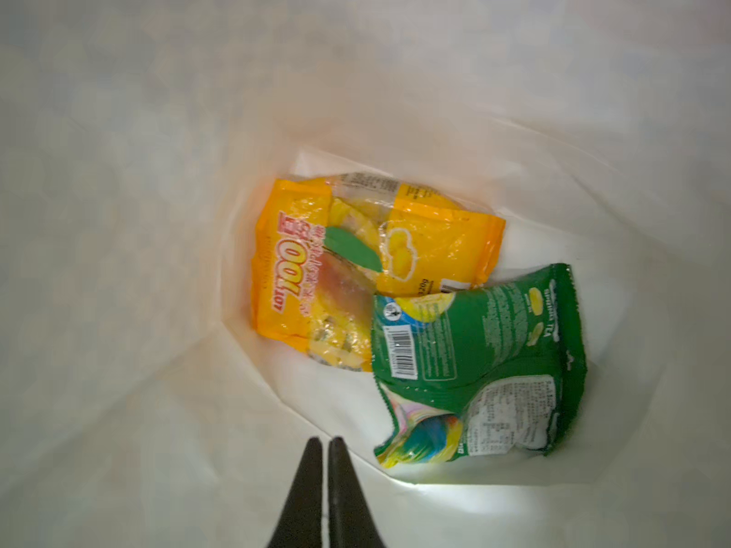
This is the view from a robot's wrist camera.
The actual distance between the spot at pixel (267, 232) and the spot at pixel (457, 273) is close to 14.4 cm.
The distance from the camera to the spot at pixel (355, 383) comes out to 26.6 cm.
A straight line from the spot at pixel (425, 307) to the spot at pixel (418, 207) would be 6.3 cm long.
